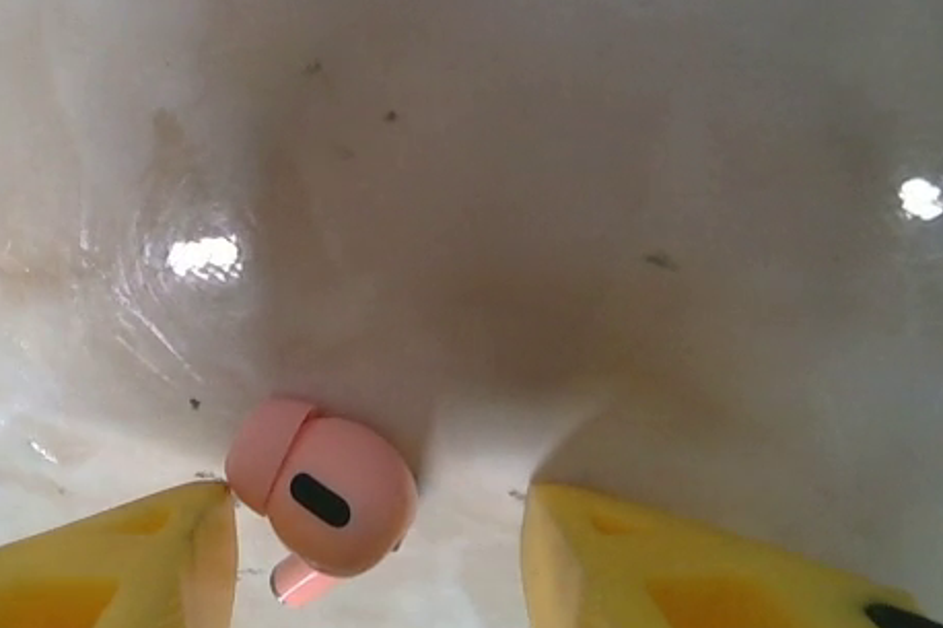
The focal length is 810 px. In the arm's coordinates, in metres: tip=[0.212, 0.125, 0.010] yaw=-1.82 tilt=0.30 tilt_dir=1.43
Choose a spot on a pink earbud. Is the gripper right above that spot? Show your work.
Pink earbud: at (322, 474)
Going straight down, the gripper lands at: (380, 520)
Error right in the picture ≈ -0.004 m
Error up in the picture ≈ 0.011 m
Picture right, in the arm's axes = (cos(yaw), sin(yaw)) = (cos(-1.82), sin(-1.82)) = (-0.247, -0.969)
Picture up, in the arm's axes = (-sin(yaw), cos(yaw)) = (0.969, -0.247)
Move = error right × picture right + error up × picture up = -0.004 × (-0.247, -0.969) + 0.011 × (0.969, -0.247) = (0.012, 0.001) m
Target = tip + move = (0.212, 0.125) + (0.012, 0.001) = (0.224, 0.126) m
Distance to move = √(0.012² + 0.001²) = 0.012 m
Lined up (within 0.02 m)? 0.012 < 0.02, so yes
